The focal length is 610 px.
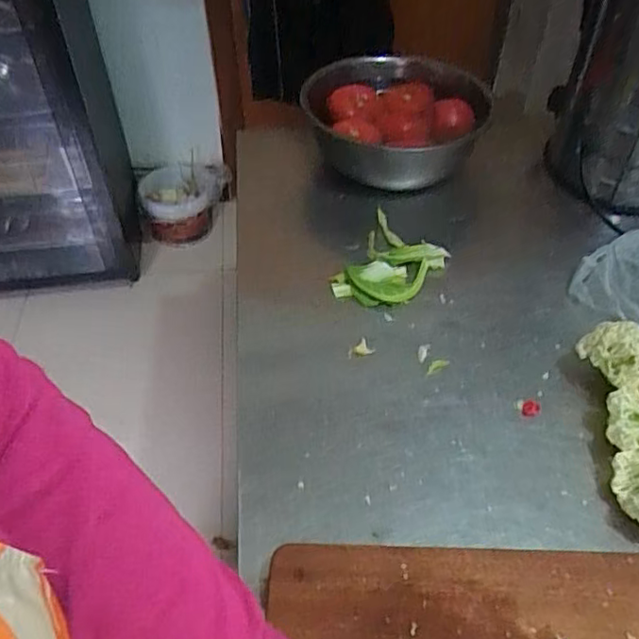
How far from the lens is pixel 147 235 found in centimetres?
196.5

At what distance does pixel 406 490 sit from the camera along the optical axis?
0.58m

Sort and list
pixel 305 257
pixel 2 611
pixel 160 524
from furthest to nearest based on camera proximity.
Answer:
pixel 305 257
pixel 160 524
pixel 2 611

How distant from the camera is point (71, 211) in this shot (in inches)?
73.02

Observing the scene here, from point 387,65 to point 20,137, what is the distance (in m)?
1.15

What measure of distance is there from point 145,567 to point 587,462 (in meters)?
0.45

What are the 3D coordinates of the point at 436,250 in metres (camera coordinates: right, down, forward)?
(0.151, -0.089, 0.791)

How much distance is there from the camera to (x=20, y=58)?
1424 millimetres

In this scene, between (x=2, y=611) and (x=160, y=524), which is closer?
(x=2, y=611)

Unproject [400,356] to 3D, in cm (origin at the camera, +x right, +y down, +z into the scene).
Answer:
(9.1, 4.1, 68.6)

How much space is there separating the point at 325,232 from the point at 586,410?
46.2cm

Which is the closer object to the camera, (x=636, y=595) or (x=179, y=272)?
(x=636, y=595)

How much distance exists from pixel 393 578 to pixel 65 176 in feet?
5.42

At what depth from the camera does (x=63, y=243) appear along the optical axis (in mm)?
1884

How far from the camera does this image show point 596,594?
1.579 feet

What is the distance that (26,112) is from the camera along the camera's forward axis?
5.143 ft

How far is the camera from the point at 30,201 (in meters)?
1.78

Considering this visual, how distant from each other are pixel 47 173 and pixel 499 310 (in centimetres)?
147.6

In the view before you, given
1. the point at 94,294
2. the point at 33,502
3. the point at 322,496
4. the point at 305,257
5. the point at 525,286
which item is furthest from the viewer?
the point at 94,294

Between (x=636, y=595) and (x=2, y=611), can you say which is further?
(x=636, y=595)

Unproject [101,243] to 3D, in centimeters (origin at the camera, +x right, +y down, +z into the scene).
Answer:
(-68.7, -24.1, 193.3)

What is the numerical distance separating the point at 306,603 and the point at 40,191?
1631 mm

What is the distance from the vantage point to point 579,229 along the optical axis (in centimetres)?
86.5
